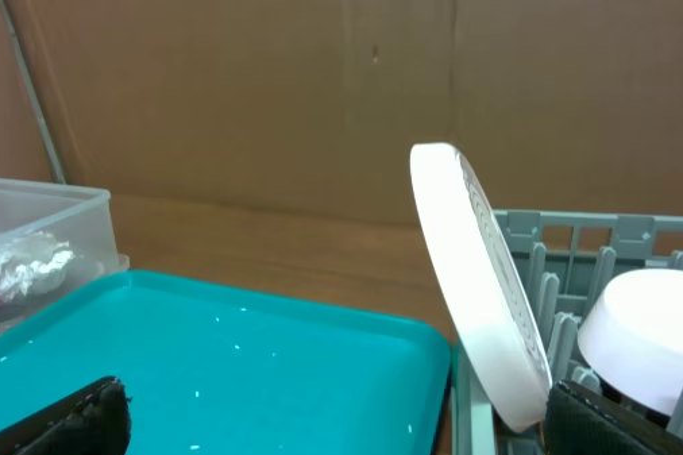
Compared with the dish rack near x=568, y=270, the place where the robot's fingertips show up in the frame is lower.
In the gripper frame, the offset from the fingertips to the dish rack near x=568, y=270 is 22.0 cm to the right, 12.6 cm down and 29.4 cm forward.
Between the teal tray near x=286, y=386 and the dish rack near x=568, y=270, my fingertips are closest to the teal tray.
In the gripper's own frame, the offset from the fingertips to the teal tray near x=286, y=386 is 4.1 cm to the left, 18.7 cm down and 20.5 cm forward.
